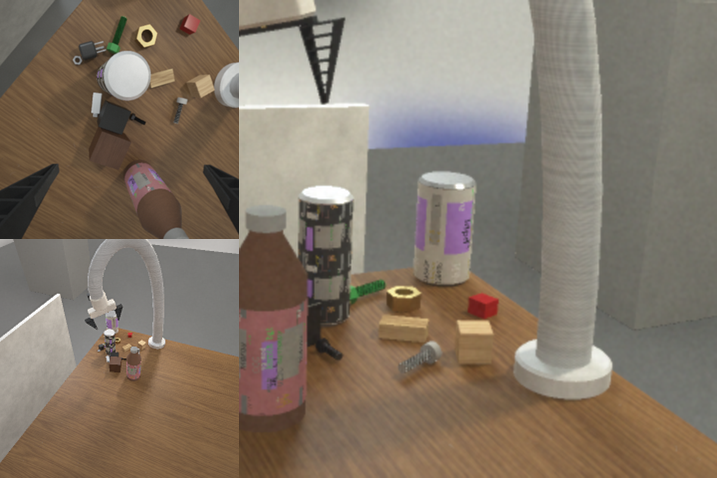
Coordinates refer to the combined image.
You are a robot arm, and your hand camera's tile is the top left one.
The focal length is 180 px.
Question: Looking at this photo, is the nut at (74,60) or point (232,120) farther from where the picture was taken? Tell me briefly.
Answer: Probably point (232,120).

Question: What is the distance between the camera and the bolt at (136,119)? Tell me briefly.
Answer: Close to 33.7 cm.

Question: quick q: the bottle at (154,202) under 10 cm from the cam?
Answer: No.

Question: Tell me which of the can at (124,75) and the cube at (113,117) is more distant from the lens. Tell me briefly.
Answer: Probably the cube.

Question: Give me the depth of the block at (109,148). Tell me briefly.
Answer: Maybe 29.3 cm.

